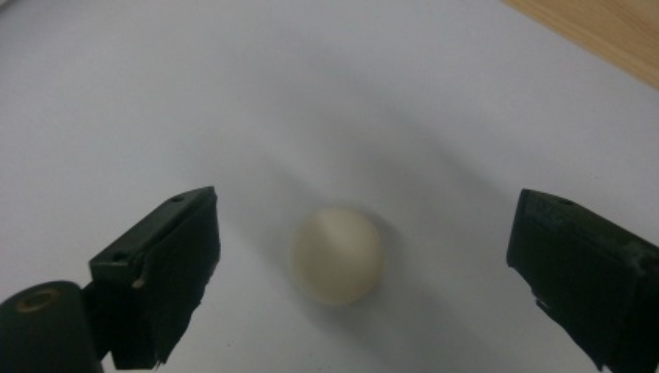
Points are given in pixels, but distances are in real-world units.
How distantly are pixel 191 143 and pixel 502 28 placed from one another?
0.632ft

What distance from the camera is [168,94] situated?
19.0 cm

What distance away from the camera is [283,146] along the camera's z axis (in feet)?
0.59

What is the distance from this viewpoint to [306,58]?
196mm

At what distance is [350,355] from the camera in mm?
152

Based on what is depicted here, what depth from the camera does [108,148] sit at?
18.1cm

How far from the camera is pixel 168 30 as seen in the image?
7.98 inches

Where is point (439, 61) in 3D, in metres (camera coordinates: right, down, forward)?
(0.064, -0.072, 0.195)

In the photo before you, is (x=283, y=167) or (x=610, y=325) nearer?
(x=610, y=325)

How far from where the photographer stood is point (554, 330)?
154mm

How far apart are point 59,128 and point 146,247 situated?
0.566 ft

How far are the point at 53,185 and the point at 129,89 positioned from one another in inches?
2.55

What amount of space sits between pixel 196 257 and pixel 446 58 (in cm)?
17.9

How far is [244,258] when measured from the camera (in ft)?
0.54

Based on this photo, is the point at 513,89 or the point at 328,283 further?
the point at 513,89

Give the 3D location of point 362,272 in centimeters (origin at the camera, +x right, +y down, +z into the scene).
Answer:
(1.3, 3.4, 13.2)

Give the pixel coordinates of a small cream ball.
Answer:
[338,254]
